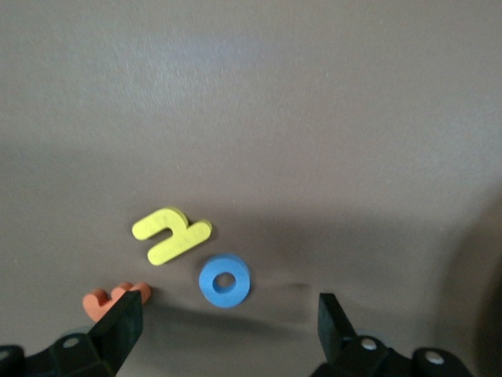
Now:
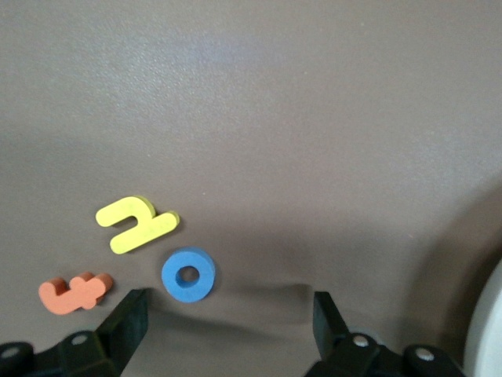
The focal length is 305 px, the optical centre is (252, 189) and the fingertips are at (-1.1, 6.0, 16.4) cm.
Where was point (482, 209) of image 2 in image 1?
out of view
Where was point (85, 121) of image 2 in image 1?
[115, 138]
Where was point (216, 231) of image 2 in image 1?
[248, 237]
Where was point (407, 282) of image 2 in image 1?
[440, 277]
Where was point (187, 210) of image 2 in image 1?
[219, 218]
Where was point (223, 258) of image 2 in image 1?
[257, 263]
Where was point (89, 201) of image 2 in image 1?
[124, 215]
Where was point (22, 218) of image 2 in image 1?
[61, 236]
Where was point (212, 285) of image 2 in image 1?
[248, 289]
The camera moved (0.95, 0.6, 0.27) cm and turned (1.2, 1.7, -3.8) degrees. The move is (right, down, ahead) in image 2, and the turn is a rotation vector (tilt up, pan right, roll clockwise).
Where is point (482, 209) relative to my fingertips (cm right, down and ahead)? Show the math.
Same point in image 1: out of view, so can't triangulate
Depth by eye ~ 15.2 cm
Right of the camera = (x - centre x) * depth / focal length = (482 - 252) * 15.2 / 305 = 11.5 cm
Down from the camera = (y - centre y) * depth / focal length = (209 - 189) * 15.2 / 305 = 1.0 cm
Offset = (right, down, depth) - fingertips = (11.5, 1.0, 15.2) - (-1.1, 6.0, 16.4) = (12.6, -5.0, -1.2) cm
Between the fingers? no
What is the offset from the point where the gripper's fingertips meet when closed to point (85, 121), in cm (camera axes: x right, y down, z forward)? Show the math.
Same point in image 1: (115, 138)
Lens distortion: small
Corrected for the turn = (115, 138) rotated by (-1.2, -1.7, 3.8) degrees = (108, 135)
Parallax in x = 108 - 85 = 23 px
Pixels from centre = 108 - 252 = -144 px
Depth = (focal length * move right - pixels from centre * move ahead) / parallax = (305 * 0.95 - (-144) * 0.27) / 23 = (289.75 - (-38.88)) / 23 = 328.63 / 23 = 14.3 cm
Right of the camera = (x - centre x) * depth / focal length = (85 - 252) * 14.3 / 305 = -7.8 cm
Down from the camera = (y - centre y) * depth / focal length = (121 - 189) * 14.3 / 305 = -3.2 cm
Offset = (right, down, depth) - fingertips = (-7.8, -3.2, 14.3) - (-1.1, 6.0, 16.4) = (-6.7, -9.2, -2.1) cm
Between the fingers? no
